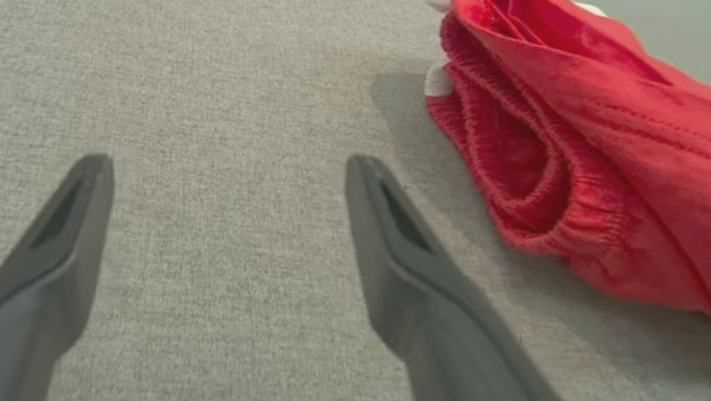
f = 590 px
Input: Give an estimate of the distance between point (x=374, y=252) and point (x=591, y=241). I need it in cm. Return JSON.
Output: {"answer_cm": 13.0}
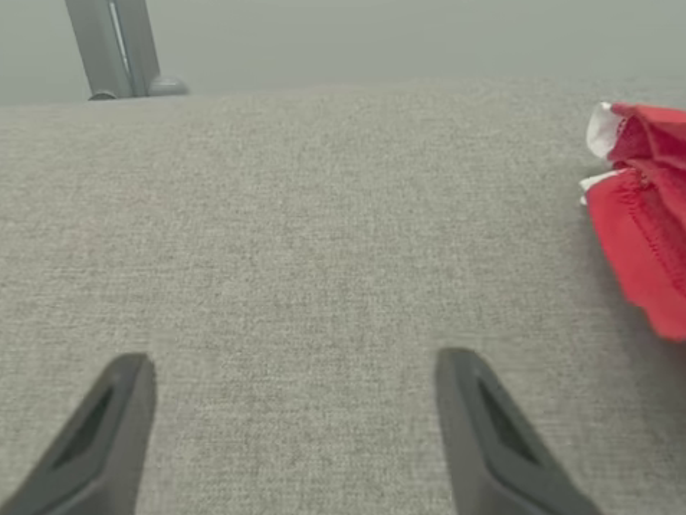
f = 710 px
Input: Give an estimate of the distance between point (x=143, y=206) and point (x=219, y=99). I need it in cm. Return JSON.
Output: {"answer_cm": 11.5}
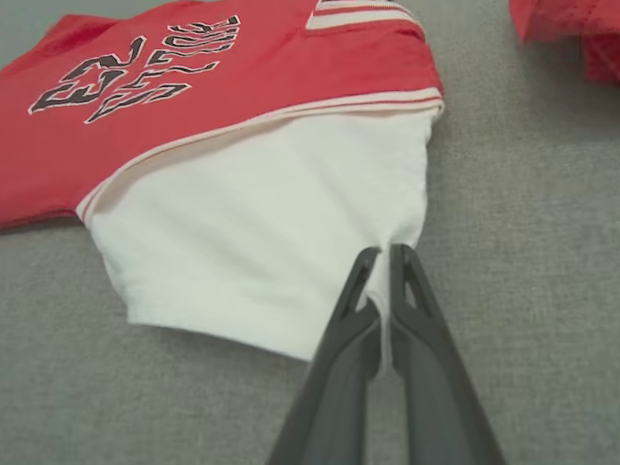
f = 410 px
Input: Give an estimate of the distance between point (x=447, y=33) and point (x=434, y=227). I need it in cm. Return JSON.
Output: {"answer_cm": 15.0}
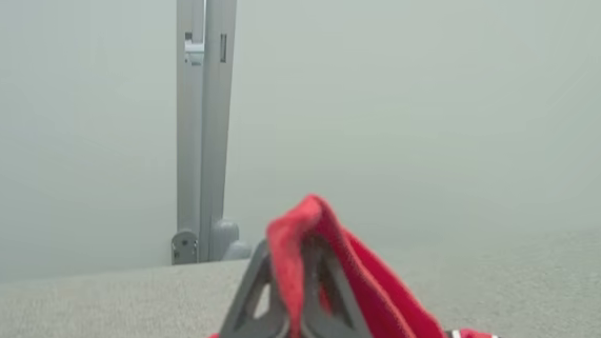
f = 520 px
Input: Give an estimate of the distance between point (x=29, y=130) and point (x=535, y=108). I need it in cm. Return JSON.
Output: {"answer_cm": 76.0}
